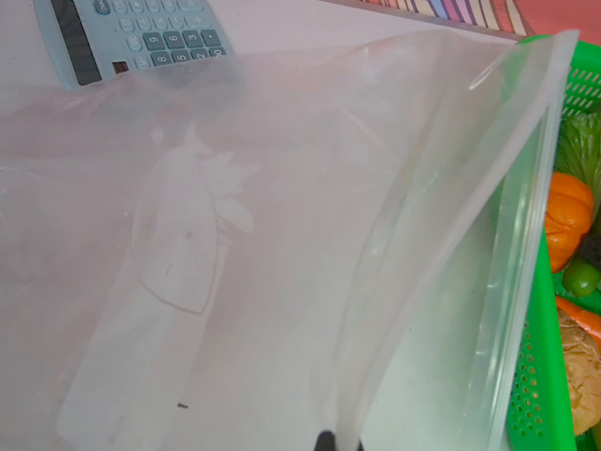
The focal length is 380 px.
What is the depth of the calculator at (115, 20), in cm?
33.7
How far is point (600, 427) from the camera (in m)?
0.280
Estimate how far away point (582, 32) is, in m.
0.525
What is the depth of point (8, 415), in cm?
23.2
